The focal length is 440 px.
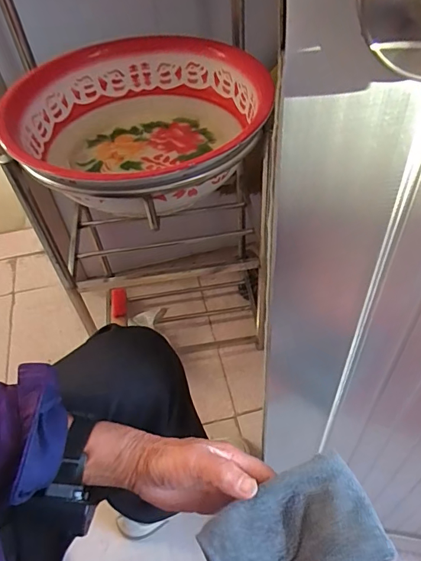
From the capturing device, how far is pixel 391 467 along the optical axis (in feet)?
1.620

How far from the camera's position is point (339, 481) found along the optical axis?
0.383m

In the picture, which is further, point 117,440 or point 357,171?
point 117,440

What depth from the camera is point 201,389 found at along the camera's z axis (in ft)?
3.311

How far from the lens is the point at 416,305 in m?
0.282

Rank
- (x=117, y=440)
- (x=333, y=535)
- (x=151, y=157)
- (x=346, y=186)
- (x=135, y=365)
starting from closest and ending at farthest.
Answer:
(x=346, y=186) < (x=333, y=535) < (x=117, y=440) < (x=135, y=365) < (x=151, y=157)

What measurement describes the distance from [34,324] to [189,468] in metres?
0.933

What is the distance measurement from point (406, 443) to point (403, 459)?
0.136 feet

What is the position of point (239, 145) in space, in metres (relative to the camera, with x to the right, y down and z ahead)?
(0.037, -0.170, 0.555)

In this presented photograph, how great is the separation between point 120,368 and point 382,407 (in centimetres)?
28.0

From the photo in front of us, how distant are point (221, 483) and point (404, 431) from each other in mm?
190

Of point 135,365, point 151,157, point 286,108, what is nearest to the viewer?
point 286,108

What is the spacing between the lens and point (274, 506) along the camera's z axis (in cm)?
38.2

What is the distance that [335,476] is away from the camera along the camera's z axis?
0.386 m

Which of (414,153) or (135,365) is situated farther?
(135,365)

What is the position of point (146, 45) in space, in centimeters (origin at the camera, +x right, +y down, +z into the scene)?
(-11.0, -40.6, 76.7)

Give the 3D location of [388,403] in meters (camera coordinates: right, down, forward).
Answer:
(0.159, 0.110, 0.387)

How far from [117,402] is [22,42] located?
2.098 feet

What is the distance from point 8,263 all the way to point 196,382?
2.255ft

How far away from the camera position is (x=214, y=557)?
1.186 feet

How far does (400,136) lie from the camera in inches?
7.45

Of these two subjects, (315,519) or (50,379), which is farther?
(50,379)

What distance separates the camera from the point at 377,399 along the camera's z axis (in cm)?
38.5
